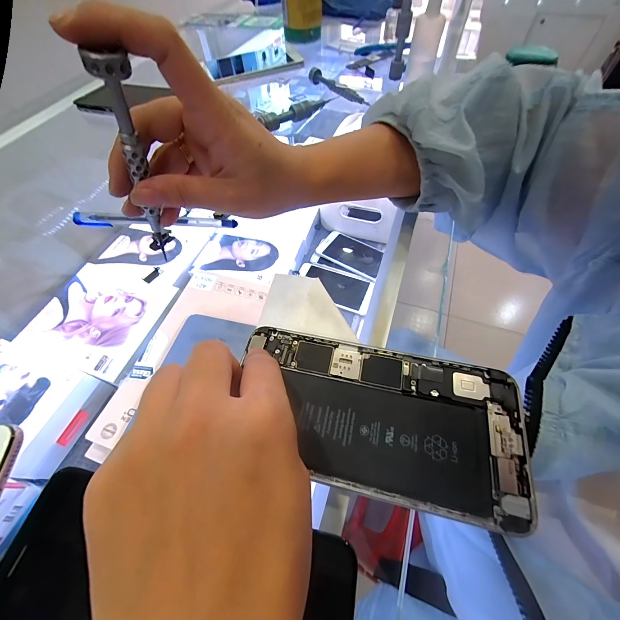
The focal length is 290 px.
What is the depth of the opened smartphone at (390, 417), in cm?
15.6
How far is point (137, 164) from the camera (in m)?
0.16
